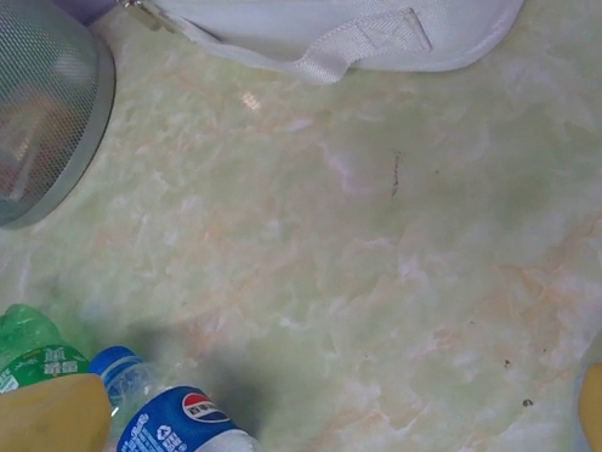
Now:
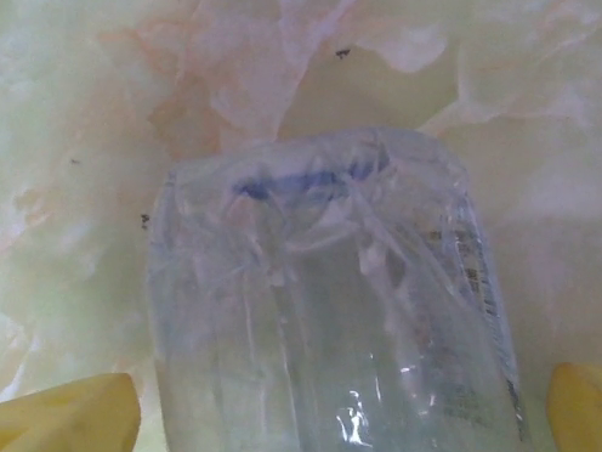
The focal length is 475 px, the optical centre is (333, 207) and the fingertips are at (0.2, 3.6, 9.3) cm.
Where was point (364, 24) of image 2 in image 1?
out of view
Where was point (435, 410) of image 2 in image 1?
out of view
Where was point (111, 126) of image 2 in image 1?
[497, 311]
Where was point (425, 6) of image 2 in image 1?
out of view
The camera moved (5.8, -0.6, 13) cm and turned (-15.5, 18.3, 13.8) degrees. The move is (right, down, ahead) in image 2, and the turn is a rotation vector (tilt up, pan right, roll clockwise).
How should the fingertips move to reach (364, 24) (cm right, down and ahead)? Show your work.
In image 1: out of view, so can't triangulate
Estimated depth: about 9.9 cm
Right of the camera = (x - centre x) * depth / focal length = (364 - 333) * 9.9 / 475 = 0.6 cm
Down from the camera = (y - centre y) * depth / focal length = (24 - 207) * 9.9 / 475 = -3.8 cm
Offset = (right, down, depth) - fingertips = (0.6, -3.8, 9.9) - (0.2, 3.6, 9.3) = (0.4, -7.4, 0.6) cm
Between the fingers? no
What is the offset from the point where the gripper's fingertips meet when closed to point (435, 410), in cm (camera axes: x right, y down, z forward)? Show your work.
In image 1: out of view, so can't triangulate
Estimated depth: about 8.0 cm
Right of the camera = (x - centre x) * depth / focal length = (435 - 333) * 8.0 / 475 = 1.7 cm
Down from the camera = (y - centre y) * depth / focal length = (410 - 207) * 8.0 / 475 = 3.4 cm
Offset = (right, down, depth) - fingertips = (1.7, 3.4, 8.0) - (0.2, 3.6, 9.3) = (1.5, -0.2, -1.3) cm
Between the fingers? yes
